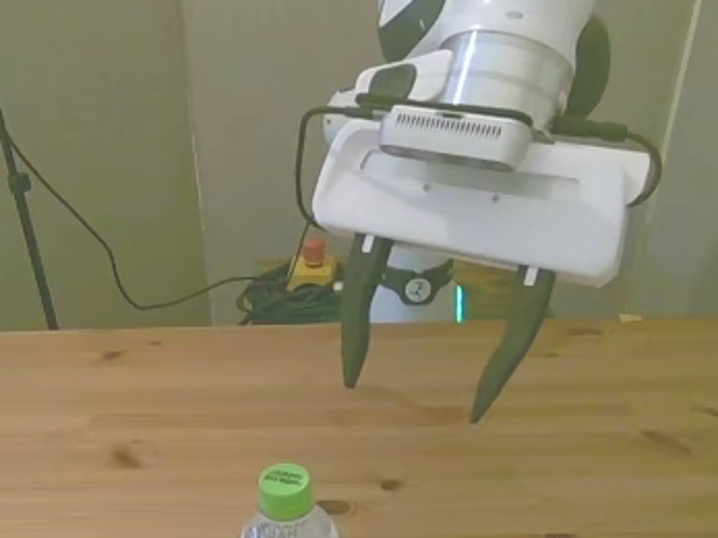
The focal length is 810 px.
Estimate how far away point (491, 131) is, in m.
0.486
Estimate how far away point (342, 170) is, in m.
0.536
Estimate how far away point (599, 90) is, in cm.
59.7
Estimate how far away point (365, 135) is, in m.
0.529
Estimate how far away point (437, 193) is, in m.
0.507
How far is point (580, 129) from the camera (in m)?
0.485
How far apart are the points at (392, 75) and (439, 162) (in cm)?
6.3
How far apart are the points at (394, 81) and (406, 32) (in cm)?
6.4
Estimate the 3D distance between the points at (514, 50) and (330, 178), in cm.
13.7
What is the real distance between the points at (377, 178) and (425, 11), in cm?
11.5
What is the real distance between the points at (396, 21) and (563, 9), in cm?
12.0
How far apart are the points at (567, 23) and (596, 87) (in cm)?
12.3
